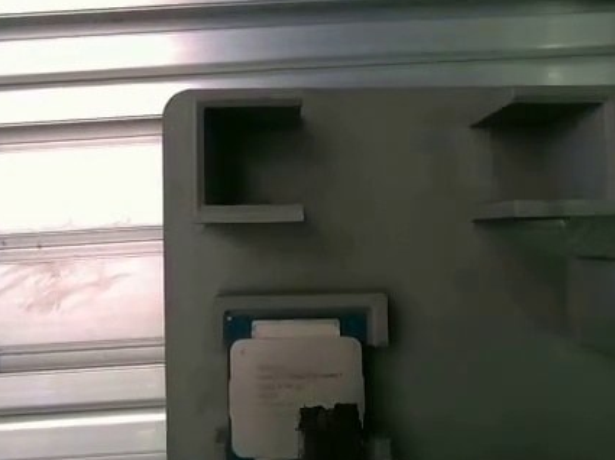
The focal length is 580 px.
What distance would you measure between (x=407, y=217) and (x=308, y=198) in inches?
1.38

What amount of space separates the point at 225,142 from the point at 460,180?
0.08 meters

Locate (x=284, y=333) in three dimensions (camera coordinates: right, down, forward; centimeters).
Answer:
(-0.8, 3.3, 18.7)

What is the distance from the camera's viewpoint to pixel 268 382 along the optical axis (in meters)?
0.18

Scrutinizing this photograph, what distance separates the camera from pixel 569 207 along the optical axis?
0.17 metres

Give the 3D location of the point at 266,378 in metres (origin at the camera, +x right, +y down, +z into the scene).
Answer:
(-0.013, 0.047, 0.185)

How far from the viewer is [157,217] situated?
0.668 ft

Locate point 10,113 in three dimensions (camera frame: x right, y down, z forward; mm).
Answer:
(-107, -42, 202)

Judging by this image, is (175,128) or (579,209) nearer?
(579,209)

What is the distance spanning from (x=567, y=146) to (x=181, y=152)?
0.13 m

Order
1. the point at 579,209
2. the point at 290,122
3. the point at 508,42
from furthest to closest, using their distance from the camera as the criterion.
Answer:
the point at 508,42
the point at 290,122
the point at 579,209

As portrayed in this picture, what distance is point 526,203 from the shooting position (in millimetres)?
166

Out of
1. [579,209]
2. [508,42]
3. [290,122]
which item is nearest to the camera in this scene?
[579,209]

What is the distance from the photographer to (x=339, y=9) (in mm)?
207

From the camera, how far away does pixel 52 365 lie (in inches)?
8.04

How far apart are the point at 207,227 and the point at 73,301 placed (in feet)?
0.18

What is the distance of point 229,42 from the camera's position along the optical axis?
205 millimetres

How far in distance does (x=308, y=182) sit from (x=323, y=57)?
4.7cm

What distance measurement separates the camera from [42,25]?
203mm

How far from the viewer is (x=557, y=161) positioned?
194 mm

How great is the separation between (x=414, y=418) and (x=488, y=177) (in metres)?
0.09

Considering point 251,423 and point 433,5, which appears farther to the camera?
point 433,5
